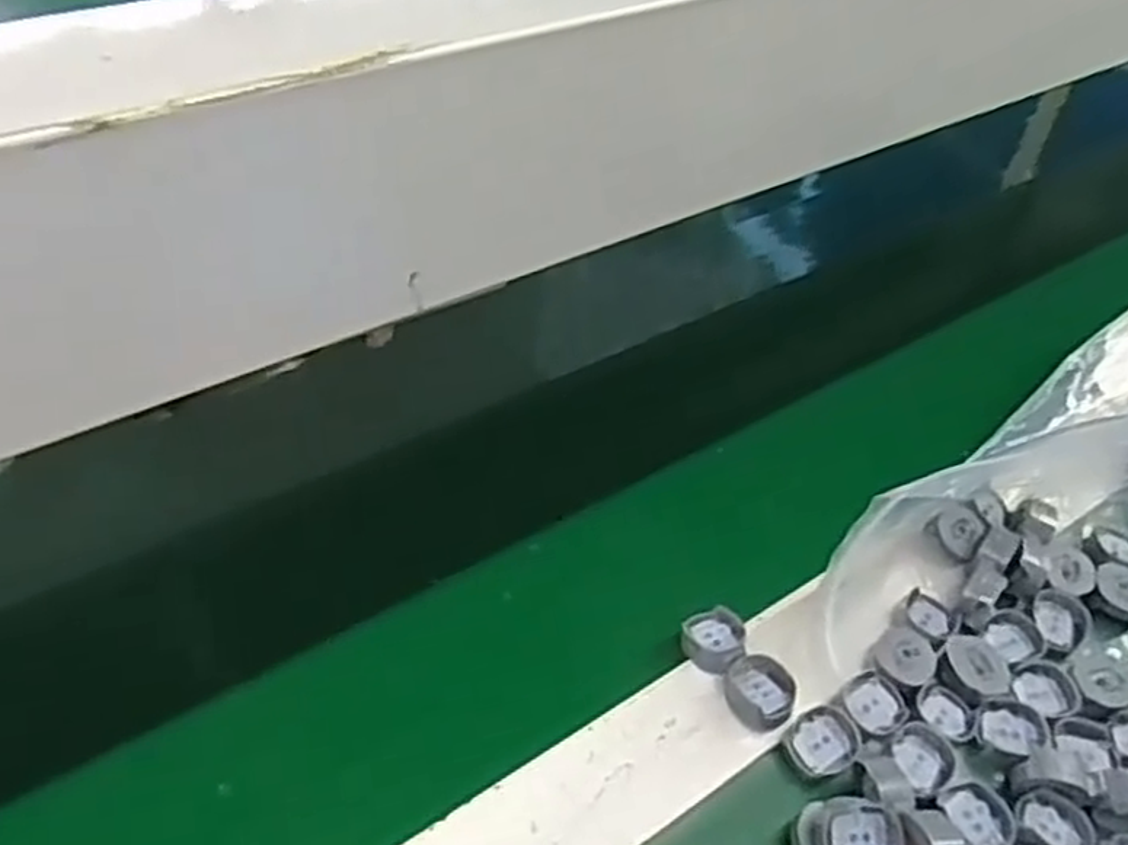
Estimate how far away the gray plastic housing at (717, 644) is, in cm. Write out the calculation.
Edge pixels: (718, 605), (718, 674)
Real size: about 3.1 cm
Size in the image = 674 - 605 = 69 px
Focal length: about 1000 px
Distance = focal length * real size / size in the image = 1000 * 3.1 / 69 = 44.9 cm
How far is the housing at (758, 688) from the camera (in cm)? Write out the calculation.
Edge pixels: (758, 654), (758, 732)
Real size: about 3.3 cm
Size in the image = 732 - 654 = 78 px
Distance = focal length * real size / size in the image = 1000 * 3.3 / 78 = 42.3 cm
